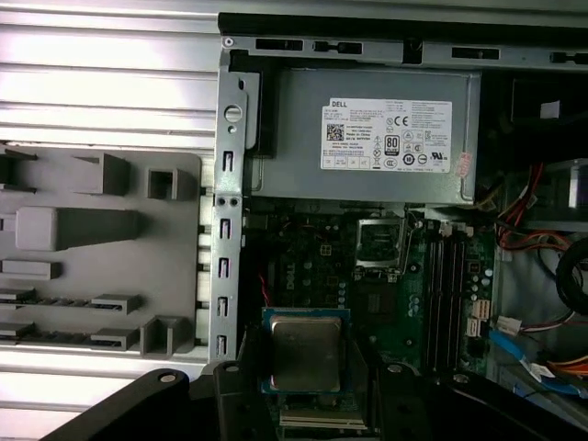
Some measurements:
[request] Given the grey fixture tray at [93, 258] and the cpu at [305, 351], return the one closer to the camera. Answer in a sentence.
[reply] Of the grey fixture tray at [93, 258] and the cpu at [305, 351], the shallower in depth is the cpu.
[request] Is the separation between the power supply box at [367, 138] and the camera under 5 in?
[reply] No
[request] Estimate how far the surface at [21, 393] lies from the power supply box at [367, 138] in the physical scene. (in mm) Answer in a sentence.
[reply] A straight line from the power supply box at [367, 138] to the surface at [21, 393] would be 441 mm long.
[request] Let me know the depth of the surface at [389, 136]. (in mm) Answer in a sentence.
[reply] In camera coordinates, the surface at [389, 136] has a depth of 217 mm.
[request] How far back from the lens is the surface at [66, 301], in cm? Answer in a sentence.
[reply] Seen from the camera, the surface at [66, 301] lies at a depth of 36.7 cm.
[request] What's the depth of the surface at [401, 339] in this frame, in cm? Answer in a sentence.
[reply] The distance from the camera to the surface at [401, 339] is 36.3 cm.
